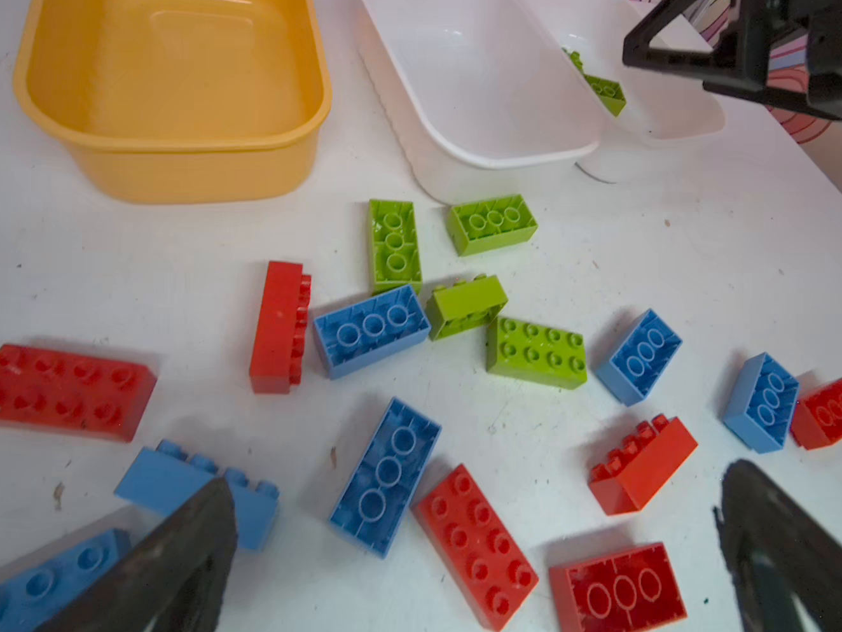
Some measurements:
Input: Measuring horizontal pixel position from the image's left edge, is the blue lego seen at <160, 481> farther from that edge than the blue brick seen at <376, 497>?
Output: no
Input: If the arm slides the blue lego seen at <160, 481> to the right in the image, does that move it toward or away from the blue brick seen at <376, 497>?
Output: toward
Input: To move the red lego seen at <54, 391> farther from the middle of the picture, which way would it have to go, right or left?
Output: left
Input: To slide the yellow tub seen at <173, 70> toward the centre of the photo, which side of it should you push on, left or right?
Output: left
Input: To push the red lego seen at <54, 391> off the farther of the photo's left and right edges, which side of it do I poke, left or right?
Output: left
